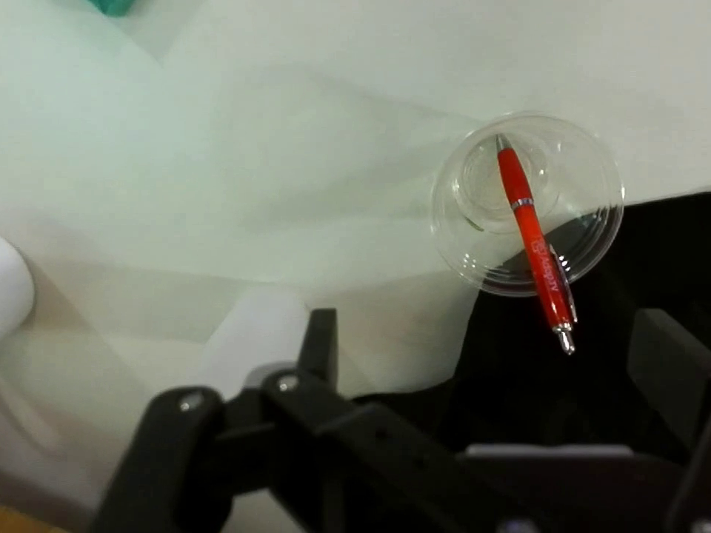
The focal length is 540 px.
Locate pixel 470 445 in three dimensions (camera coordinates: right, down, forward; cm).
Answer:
(7.7, 11.9, 35.9)

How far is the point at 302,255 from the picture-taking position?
369 millimetres

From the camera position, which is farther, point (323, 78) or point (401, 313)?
point (401, 313)

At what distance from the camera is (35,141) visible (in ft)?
1.171

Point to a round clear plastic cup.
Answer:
(454, 221)

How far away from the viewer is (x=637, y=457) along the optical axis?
0.094 m

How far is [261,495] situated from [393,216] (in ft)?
0.850

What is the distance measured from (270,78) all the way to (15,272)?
0.220 metres

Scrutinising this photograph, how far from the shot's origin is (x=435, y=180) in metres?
0.341

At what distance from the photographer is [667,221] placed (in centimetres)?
32.8

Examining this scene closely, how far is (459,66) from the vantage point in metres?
0.314

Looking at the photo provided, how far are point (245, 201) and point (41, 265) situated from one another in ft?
0.515

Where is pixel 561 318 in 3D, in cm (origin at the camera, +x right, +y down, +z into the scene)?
(10.3, 2.6, 26.8)

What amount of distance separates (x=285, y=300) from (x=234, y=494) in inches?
9.77

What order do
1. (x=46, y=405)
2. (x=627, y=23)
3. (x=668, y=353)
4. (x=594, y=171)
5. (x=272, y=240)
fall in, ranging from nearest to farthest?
(x=668, y=353) → (x=627, y=23) → (x=594, y=171) → (x=272, y=240) → (x=46, y=405)

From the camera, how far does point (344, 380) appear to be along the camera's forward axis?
0.402 meters

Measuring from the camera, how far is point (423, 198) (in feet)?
1.136

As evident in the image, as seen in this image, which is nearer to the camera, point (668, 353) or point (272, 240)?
point (668, 353)
